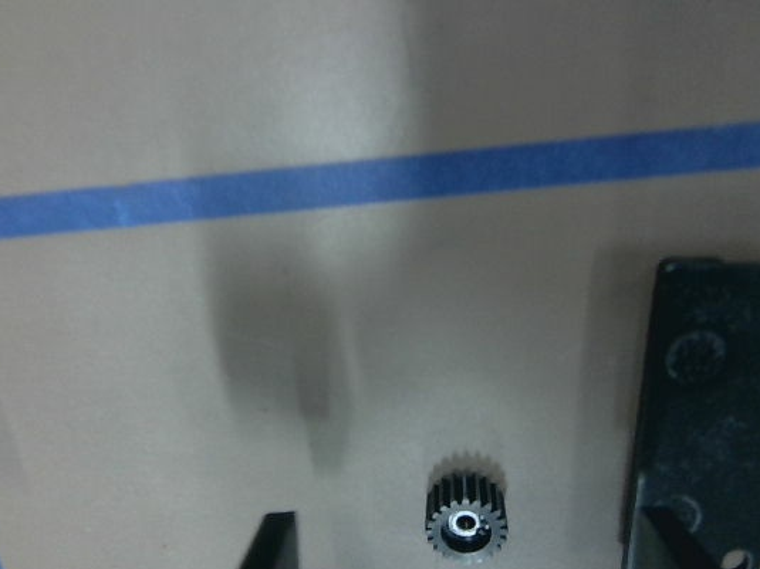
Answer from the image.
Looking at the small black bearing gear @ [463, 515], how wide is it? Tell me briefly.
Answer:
21 mm
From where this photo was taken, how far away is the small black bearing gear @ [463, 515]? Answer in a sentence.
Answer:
I'd estimate 175 mm.
